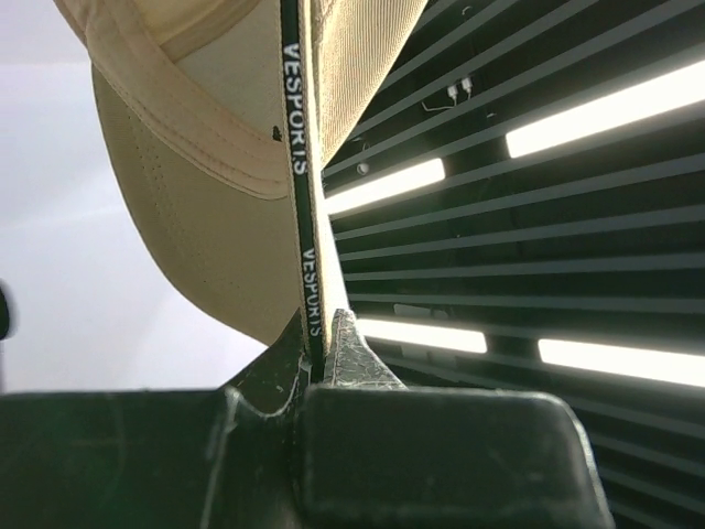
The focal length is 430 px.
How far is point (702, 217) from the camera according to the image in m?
1.329

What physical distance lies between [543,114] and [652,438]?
4.272ft

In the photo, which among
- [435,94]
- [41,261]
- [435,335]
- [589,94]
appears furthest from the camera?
[435,335]

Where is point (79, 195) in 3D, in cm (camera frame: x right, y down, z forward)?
(-44.0, -12.2, 71.4)

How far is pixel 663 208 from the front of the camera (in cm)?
141.1

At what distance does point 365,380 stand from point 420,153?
227.9 centimetres

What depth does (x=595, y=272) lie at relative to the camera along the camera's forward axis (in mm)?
1669

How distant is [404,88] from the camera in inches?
87.66

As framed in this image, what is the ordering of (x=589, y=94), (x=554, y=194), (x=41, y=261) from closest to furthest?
(x=41, y=261), (x=589, y=94), (x=554, y=194)

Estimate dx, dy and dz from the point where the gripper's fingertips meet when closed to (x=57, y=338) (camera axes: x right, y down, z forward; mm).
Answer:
(-448, 94, 529)

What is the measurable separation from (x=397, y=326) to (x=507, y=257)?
0.982 meters

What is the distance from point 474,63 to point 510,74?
7.21 inches

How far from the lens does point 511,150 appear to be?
1.750m

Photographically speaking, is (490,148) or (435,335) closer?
(490,148)

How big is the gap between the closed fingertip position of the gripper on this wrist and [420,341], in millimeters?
2524

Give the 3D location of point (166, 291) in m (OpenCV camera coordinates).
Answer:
(-0.313, 0.040, 0.762)

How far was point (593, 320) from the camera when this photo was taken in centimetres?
171.1

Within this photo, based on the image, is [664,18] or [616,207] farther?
[616,207]

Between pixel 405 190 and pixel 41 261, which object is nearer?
pixel 41 261

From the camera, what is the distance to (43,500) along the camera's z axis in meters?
0.029

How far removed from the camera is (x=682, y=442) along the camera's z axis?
1.557 m

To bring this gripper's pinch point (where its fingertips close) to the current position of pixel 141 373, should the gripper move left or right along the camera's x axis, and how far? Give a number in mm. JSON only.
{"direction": "left", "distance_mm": 338}

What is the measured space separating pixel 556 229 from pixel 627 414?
77.1cm

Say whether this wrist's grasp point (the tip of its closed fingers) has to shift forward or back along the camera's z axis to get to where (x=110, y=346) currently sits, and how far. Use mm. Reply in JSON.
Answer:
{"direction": "forward", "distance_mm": 563}

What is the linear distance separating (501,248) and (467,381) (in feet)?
2.727

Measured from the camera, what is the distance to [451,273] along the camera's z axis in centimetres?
226.8

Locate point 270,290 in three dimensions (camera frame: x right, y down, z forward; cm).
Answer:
(-2.8, 0.8, 16.6)
